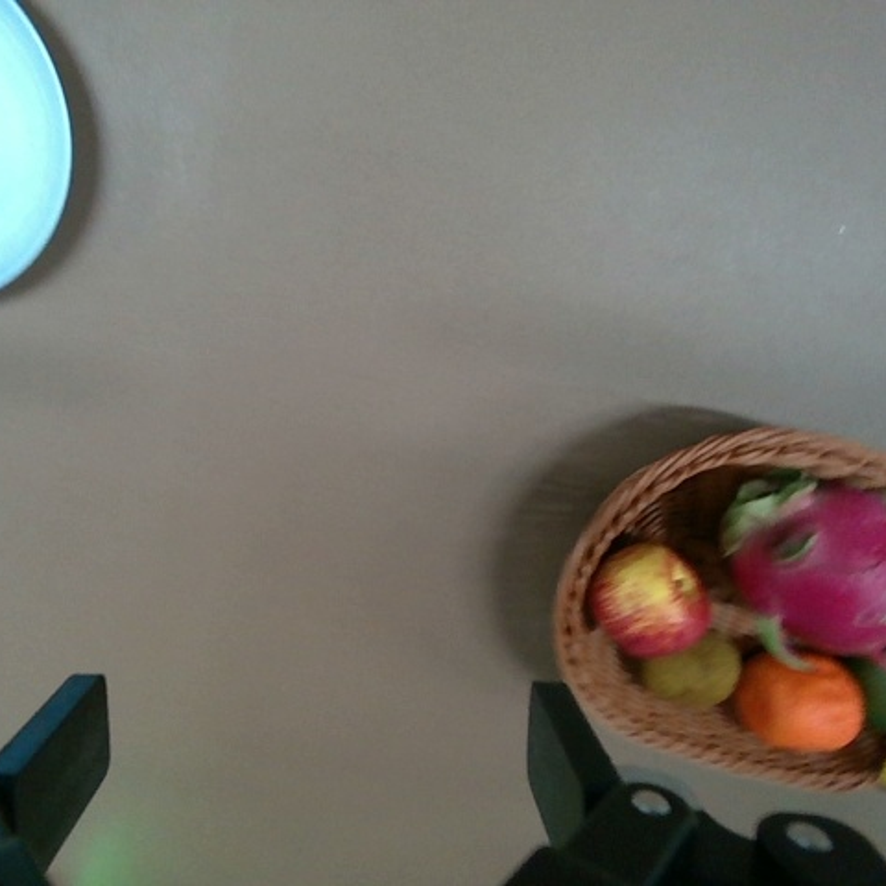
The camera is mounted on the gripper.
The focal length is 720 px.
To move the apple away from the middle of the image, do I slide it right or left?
right
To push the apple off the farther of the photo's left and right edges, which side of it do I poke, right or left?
right
